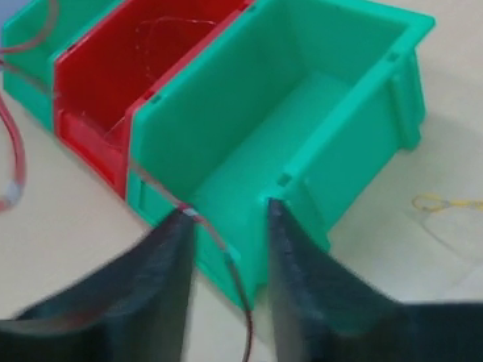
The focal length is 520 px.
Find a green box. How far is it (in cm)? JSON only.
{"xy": [303, 99], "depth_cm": 38.2}
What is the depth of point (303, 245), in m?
0.106
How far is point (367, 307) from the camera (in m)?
0.074
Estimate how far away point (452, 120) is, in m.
0.325
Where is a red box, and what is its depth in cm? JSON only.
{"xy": [116, 69], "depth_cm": 42.8}
